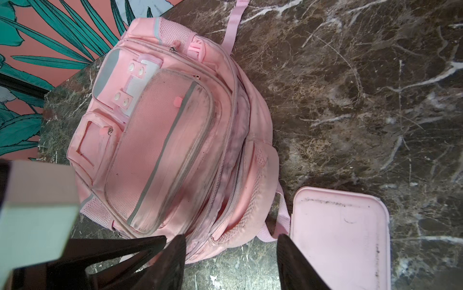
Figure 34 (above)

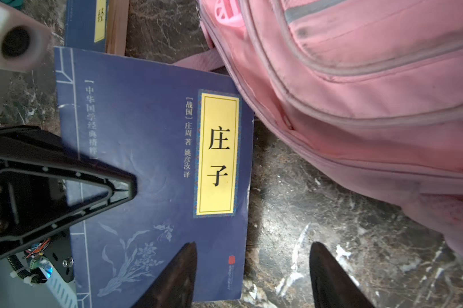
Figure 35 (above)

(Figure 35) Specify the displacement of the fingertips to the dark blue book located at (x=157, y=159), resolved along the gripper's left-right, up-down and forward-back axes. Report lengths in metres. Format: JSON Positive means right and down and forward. {"right_m": -0.067, "down_m": -0.015, "forward_m": 0.059}
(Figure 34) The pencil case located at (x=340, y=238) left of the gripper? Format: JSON {"answer": false}
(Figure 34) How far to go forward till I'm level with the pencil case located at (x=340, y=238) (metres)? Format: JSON {"answer_m": 0.051}
